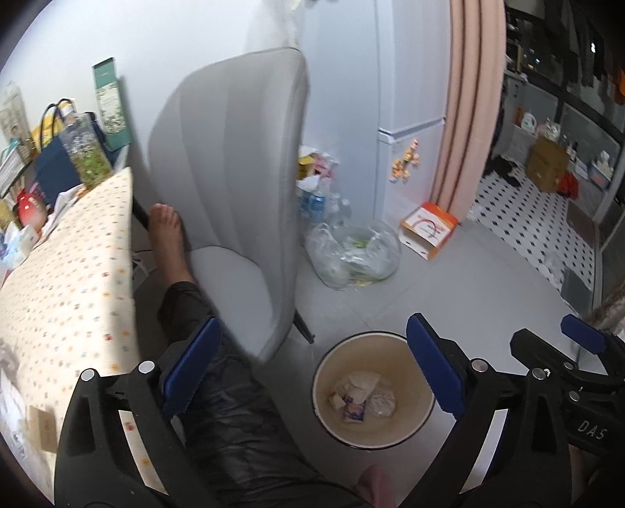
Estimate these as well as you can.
**Question:** Is the gap between the camera and the surface at x=402, y=359 smaller than 310 mm?
**Answer:** no

**Question:** What's the camera depth reading for the surface at x=218, y=190 in millimeters?
**Answer:** ~504 mm

**Question:** Estimate the real-world distance between the surface at x=308, y=395 and the surface at x=363, y=394. Answer in millimeters.
**Answer:** ~258 mm

**Question:** Find the distance between the surface at x=418, y=106 and the camera. Answer in millimeters.
**Answer:** ~689 mm

**Question:** Distance from the surface at x=191, y=135 to the surface at x=218, y=190 in millimeters?
**Answer:** ~150 mm

**Question:** what depth is the surface at x=310, y=152 at
Answer in millimeters.
**Answer:** ~1037 mm

**Question:** How far from the camera would you say the surface at x=308, y=395 is in millimeters?
**Answer:** ~728 mm

